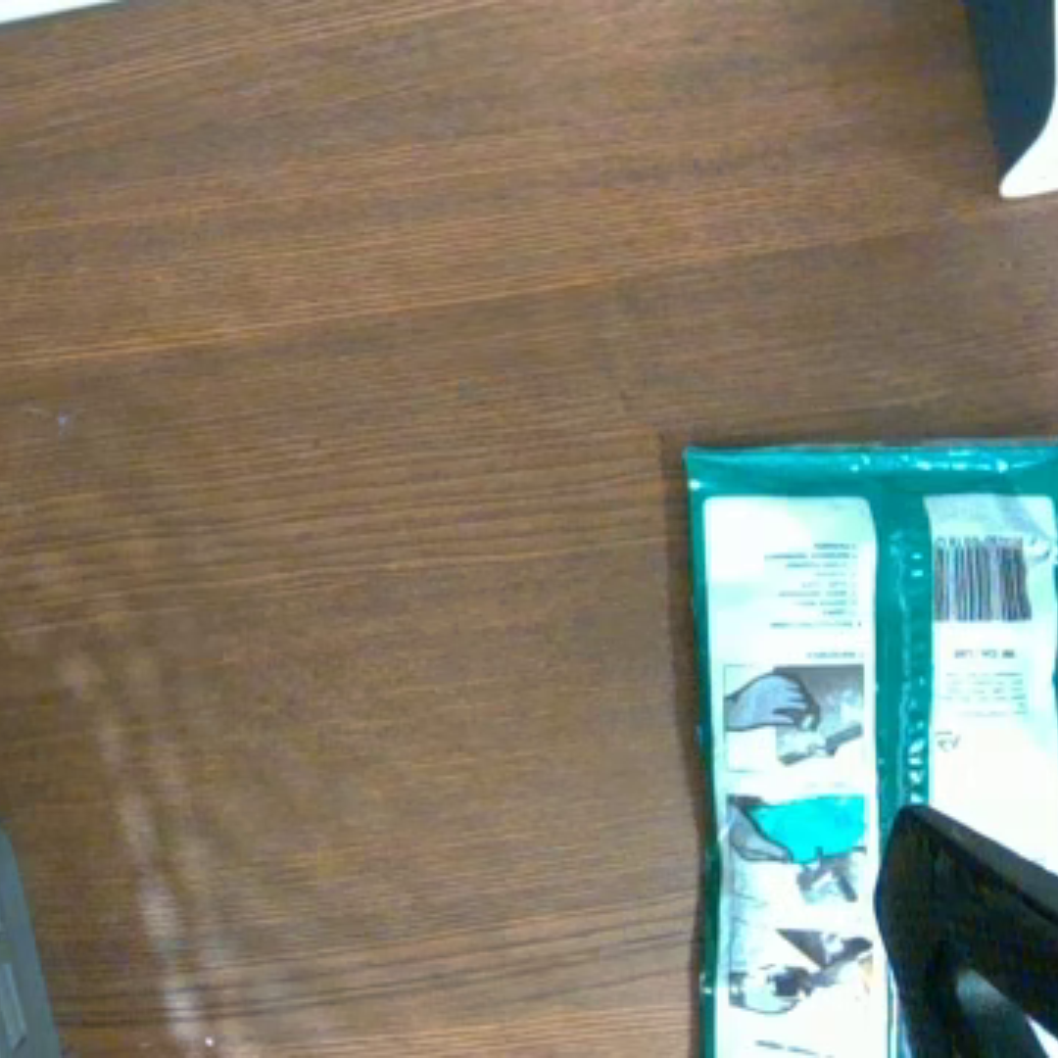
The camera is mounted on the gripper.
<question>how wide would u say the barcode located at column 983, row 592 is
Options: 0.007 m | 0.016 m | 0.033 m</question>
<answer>0.033 m</answer>
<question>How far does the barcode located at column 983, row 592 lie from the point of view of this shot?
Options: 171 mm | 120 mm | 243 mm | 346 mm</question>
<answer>346 mm</answer>
